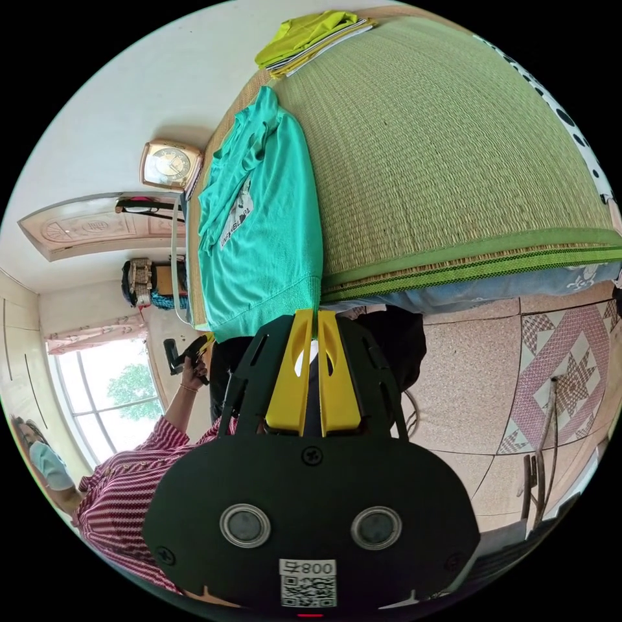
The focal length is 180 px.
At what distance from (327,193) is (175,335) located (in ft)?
10.093

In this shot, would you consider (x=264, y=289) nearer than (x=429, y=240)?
No

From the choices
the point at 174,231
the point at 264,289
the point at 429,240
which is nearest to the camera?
the point at 429,240

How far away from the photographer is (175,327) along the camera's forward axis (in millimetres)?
2339

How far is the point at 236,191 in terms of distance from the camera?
37.4 cm

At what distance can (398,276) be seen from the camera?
0.518 feet

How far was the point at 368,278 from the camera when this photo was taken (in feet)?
0.595

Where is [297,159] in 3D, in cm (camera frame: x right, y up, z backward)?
(-2.5, 24.5, -22.3)

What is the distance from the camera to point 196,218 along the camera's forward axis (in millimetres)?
713

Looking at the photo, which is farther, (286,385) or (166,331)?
(166,331)

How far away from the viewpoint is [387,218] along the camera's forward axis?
0.157 metres

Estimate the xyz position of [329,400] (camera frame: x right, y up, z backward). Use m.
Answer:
(0.006, -0.033, -0.066)

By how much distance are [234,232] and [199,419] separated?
3.182 metres

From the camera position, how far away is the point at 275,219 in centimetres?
27.9

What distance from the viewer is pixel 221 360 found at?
0.494 meters

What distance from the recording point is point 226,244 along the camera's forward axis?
0.431m

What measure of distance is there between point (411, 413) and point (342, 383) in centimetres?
84.0

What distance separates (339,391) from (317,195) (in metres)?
0.244

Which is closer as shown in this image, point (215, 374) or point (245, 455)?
point (245, 455)

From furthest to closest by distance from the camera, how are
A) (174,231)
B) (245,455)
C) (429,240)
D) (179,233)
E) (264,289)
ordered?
(179,233)
(174,231)
(264,289)
(429,240)
(245,455)

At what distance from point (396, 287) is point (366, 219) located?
0.262 feet

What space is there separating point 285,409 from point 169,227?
206.0 centimetres

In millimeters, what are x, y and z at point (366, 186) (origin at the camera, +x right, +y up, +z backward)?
(60, 142, -168)
